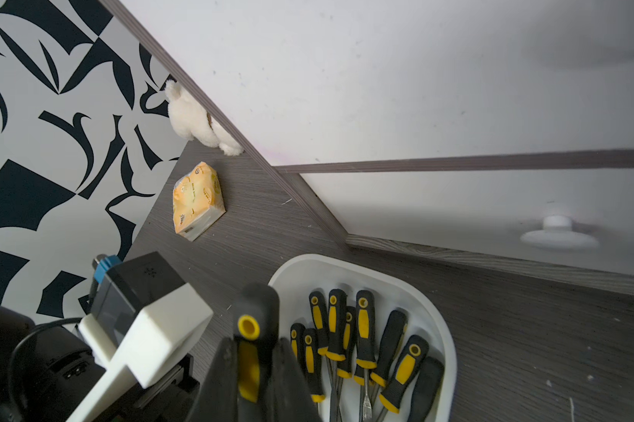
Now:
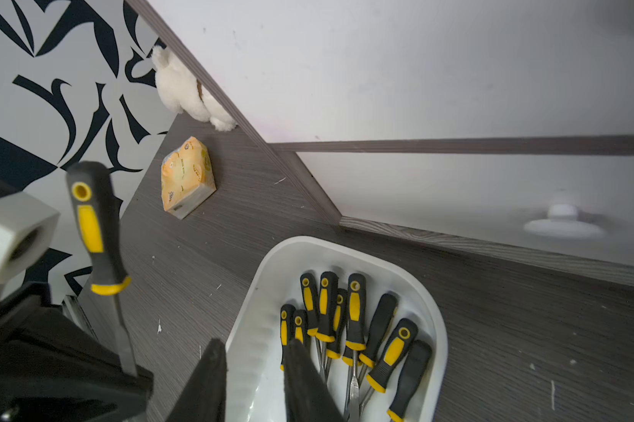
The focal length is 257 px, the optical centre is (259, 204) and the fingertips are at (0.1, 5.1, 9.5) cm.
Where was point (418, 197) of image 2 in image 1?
[417, 212]
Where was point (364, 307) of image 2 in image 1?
[374, 324]
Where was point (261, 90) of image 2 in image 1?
[263, 120]
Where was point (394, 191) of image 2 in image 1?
[393, 208]
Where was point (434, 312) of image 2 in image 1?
[443, 329]
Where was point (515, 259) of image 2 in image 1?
[521, 273]
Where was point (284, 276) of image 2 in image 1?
[293, 295]
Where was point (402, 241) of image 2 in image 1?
[408, 257]
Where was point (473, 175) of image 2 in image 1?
[467, 190]
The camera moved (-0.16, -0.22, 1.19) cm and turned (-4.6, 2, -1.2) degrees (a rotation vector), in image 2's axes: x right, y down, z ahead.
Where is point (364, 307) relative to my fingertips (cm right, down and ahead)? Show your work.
Match in image 1: (374, 324)
Lens distortion: small
With the camera's turn undone = (374, 324) rotated by (4.6, -2, 1.2) degrees = (358, 300)
Shift in y = 300 − 307 = -7 px, too small to triangulate
Depth by eye ≈ 23.1 cm
Right of the camera ≈ 9.5 cm
Down from the camera ≈ 8.7 cm
Offset = (right, down, depth) − fingertips = (9.5, 8.7, 23.1) − (0.1, 5.1, 9.5) = (9.4, 3.6, 13.6) cm
Between the fingers? no
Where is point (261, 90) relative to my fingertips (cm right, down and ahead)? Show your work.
Match in image 1: (263, 120)
Lens distortion: small
With the camera's turn undone = (263, 120) rotated by (4.6, -2, 1.2) degrees = (256, 97)
Shift in y = 97 − 90 = 7 px, too small to triangulate
Depth by eye ≈ 13.0 cm
Right of the camera ≈ 0.1 cm
Down from the camera ≈ -5.4 cm
Offset = (right, down, depth) − fingertips = (0.1, -5.4, 13.0) − (0.1, 5.1, 9.5) = (0.0, -10.5, 3.5) cm
Between the fingers? no
